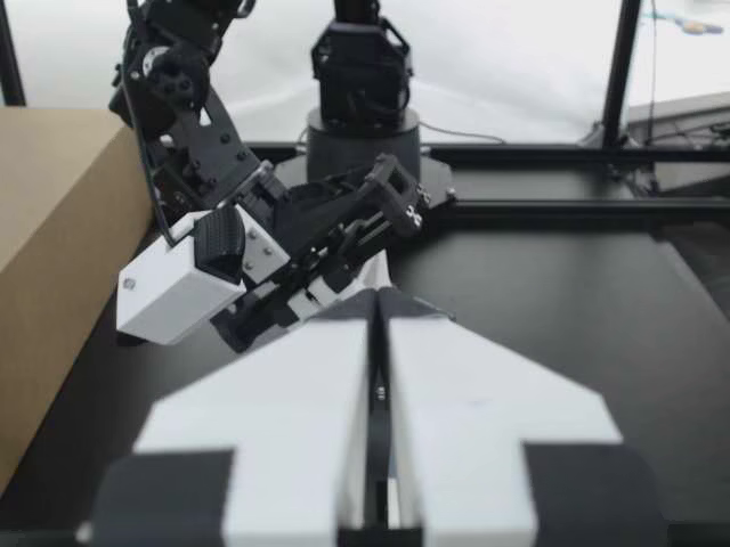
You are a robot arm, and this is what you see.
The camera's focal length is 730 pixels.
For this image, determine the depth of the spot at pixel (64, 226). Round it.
54 centimeters
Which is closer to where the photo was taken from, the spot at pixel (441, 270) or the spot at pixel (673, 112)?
the spot at pixel (441, 270)
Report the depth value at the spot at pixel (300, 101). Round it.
106 centimeters
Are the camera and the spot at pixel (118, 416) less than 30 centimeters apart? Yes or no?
no
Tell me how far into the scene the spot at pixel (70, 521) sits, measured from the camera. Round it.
43 centimeters
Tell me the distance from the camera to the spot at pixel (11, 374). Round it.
46 centimeters
